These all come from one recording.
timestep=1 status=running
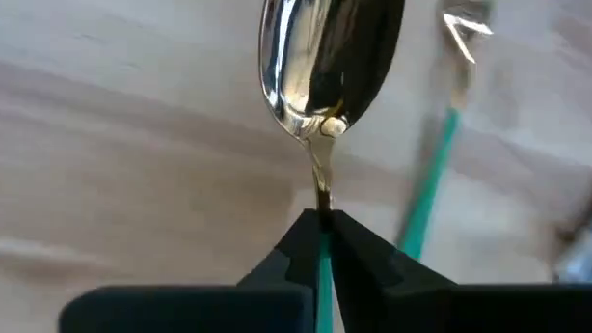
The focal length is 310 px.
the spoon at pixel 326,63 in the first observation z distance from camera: 10.8 cm
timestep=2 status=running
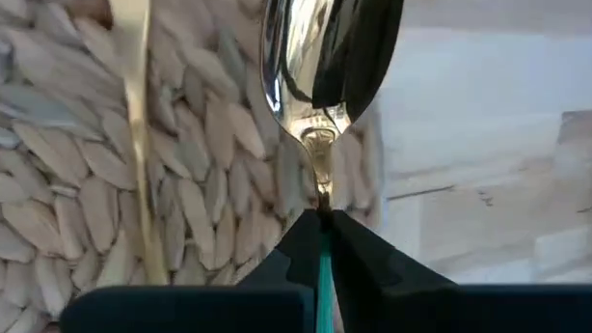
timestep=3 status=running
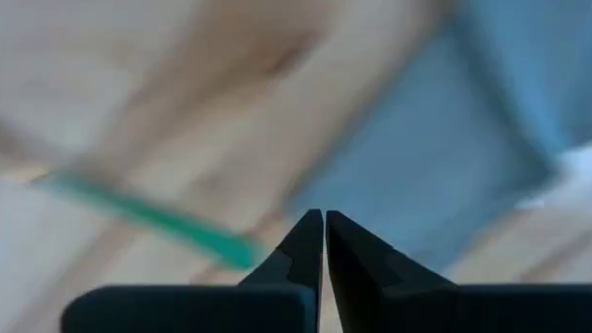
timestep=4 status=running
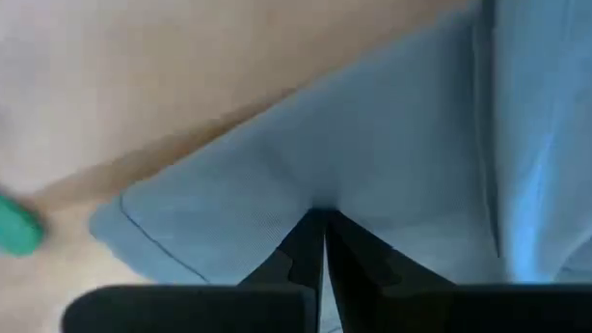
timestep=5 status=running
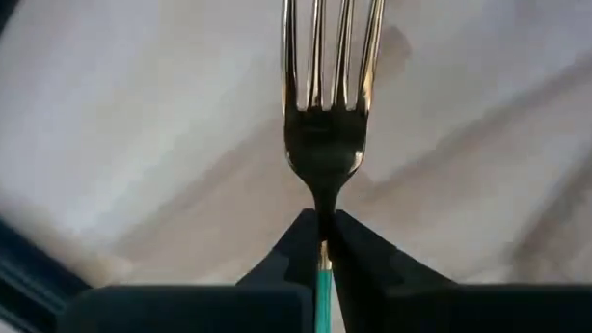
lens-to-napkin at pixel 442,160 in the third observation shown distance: 18.7 cm
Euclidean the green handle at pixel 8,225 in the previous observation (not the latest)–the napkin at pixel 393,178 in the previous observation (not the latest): 13.0 cm
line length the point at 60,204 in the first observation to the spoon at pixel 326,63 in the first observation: 11.3 cm
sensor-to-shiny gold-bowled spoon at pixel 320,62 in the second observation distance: 10.5 cm
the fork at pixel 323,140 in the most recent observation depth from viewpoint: 9.9 cm
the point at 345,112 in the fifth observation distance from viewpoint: 10.0 cm
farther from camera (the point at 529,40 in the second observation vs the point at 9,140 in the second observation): The point at 529,40 in the second observation
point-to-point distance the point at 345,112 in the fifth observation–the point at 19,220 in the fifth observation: 26.0 cm
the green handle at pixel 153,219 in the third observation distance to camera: 16.4 cm
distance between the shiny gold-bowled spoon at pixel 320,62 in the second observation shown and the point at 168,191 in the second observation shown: 8.2 cm
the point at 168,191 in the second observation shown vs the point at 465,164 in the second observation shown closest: The point at 168,191 in the second observation shown
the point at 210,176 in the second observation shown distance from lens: 13.5 cm
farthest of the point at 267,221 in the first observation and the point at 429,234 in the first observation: The point at 429,234 in the first observation
